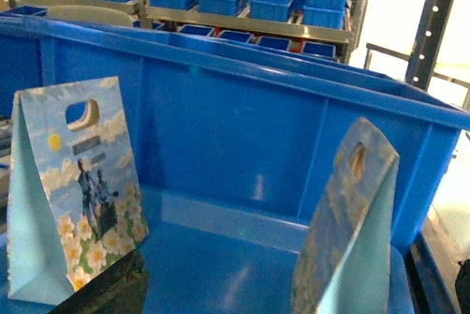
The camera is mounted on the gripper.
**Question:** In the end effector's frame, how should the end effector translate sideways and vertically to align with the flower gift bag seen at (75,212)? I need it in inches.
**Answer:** 5.9 inches left, 3.4 inches down.

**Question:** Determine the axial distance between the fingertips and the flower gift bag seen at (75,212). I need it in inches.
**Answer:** 5.7 inches.

